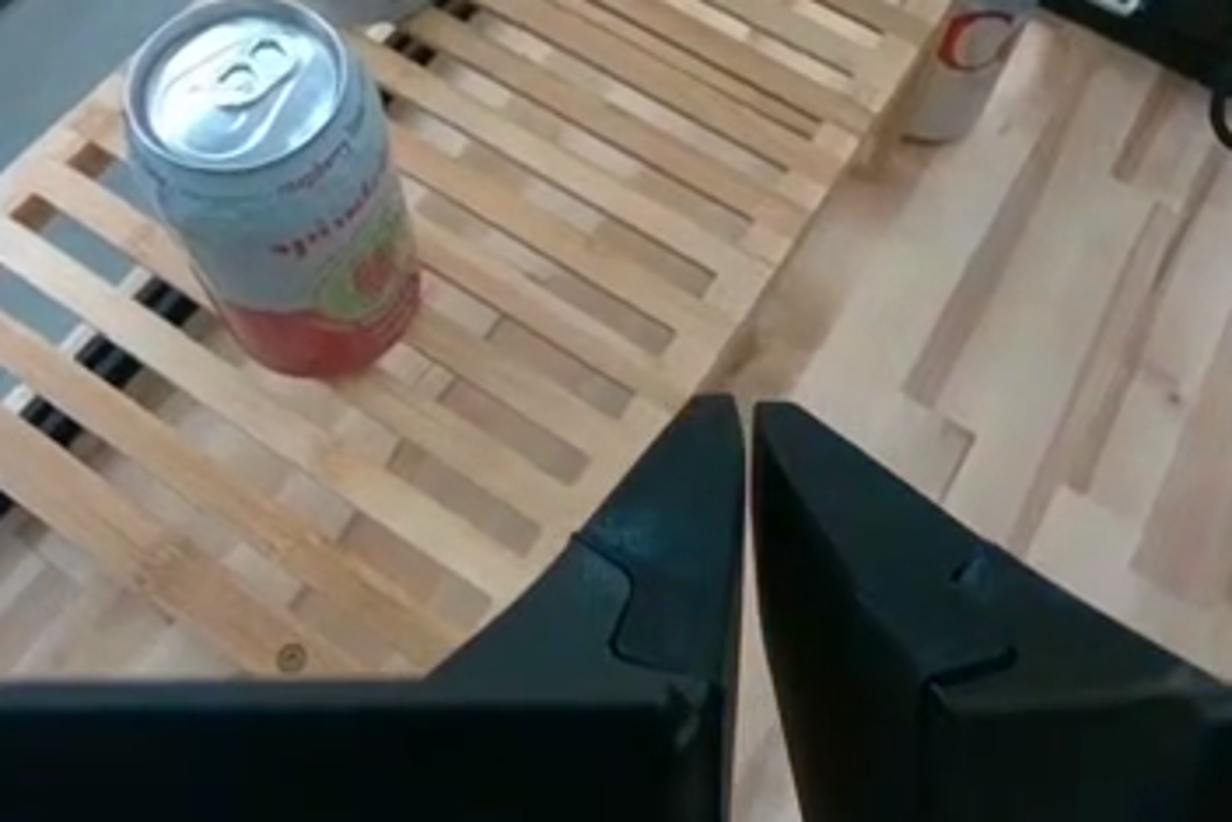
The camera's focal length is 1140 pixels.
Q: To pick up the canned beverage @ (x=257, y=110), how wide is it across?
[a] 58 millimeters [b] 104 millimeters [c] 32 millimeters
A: a
